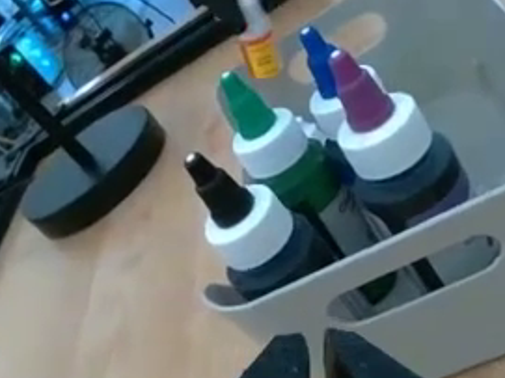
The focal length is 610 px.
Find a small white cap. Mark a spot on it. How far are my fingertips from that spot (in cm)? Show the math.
Where the fingertips would meet: at (308, 347), depth ≈ 11.0 cm
Small white cap: at (250, 243), depth ≈ 20.1 cm
Forward = object depth − fingertip depth = 20.1 − 11.0 = 9.1 cm
Right of the fingertips ≈ -1.1 cm
Down from the fingertips ≈ -1.9 cm
Straight-line distance = √(forward² + right² + down²) = √(9.1² + (-1.1)² + (-1.9)²) = 9.4 cm
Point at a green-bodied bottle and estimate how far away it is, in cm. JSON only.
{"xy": [282, 157], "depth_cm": 23.5}
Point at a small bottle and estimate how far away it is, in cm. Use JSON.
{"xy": [258, 47], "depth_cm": 30.1}
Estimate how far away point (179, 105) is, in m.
0.613
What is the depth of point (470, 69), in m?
0.340
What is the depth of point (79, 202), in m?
0.524
